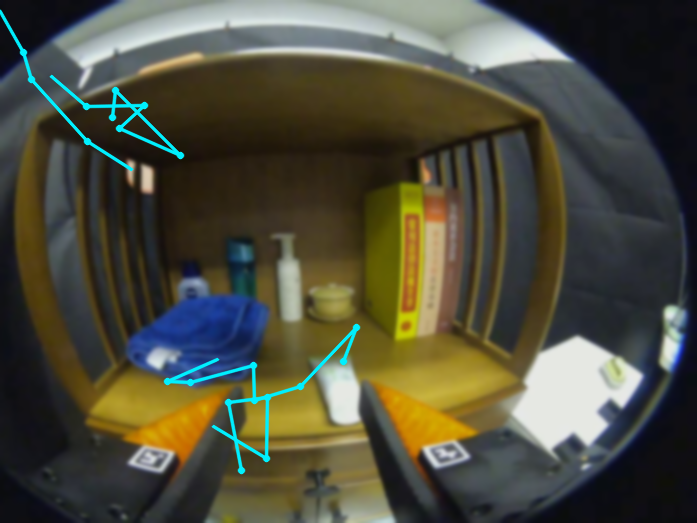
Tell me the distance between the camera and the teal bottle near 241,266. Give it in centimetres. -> The teal bottle near 241,266 sits about 46.2 centimetres away.
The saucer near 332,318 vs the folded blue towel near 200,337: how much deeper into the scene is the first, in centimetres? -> About 20.3 centimetres.
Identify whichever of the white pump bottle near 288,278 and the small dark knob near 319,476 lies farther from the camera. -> The white pump bottle, I'd say.
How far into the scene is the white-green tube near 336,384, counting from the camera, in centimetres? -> It's 26.5 centimetres away.
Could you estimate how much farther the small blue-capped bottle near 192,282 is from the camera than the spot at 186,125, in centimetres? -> Approximately 19.6 centimetres.
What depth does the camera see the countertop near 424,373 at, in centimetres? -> 31.7 centimetres.
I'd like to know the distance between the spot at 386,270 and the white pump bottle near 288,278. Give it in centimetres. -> That's roughly 18.2 centimetres.
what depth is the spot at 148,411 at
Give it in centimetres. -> The camera is 19.1 centimetres from the spot at 148,411.
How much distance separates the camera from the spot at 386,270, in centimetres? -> That's 45.1 centimetres.
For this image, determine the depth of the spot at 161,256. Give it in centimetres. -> Approximately 43.7 centimetres.
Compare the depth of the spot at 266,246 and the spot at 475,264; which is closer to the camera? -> Pretty sure it's the spot at 475,264.
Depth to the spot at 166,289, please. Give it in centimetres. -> Estimated at 44.6 centimetres.
